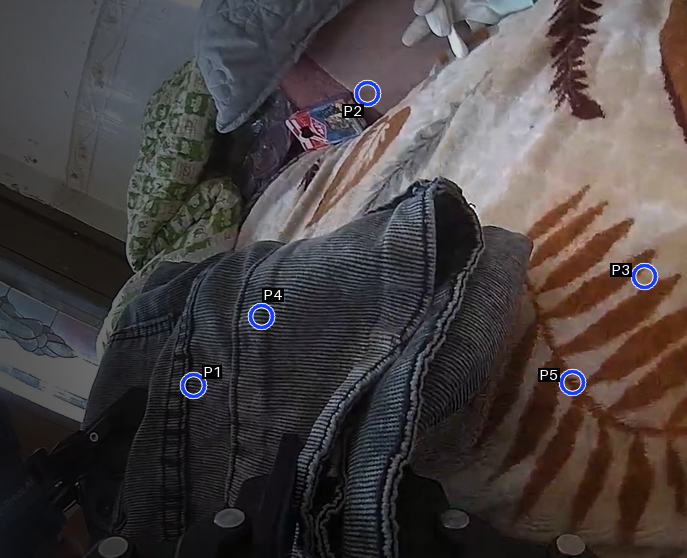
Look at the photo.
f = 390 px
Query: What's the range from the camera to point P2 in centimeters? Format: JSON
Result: {"answer_cm": 46.7}
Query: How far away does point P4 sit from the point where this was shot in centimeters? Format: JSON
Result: {"answer_cm": 14.1}
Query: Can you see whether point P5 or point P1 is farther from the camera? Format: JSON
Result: {"answer": "point P1"}
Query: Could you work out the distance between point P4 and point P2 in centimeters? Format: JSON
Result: {"answer_cm": 42.1}
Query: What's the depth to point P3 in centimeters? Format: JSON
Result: {"answer_cm": 11.6}
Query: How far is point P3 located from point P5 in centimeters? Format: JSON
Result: {"answer_cm": 5.1}
